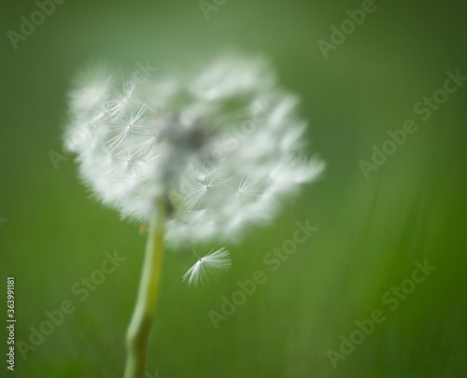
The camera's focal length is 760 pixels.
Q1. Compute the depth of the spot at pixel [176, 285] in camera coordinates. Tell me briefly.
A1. About 6.0 in.

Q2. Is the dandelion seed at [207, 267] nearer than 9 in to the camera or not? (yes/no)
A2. Yes

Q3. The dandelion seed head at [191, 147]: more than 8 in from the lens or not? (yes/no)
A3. No

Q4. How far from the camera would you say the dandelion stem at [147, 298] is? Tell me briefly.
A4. 4.3 in or so.

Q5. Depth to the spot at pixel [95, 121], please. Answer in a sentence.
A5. I'd say 5.0 in.

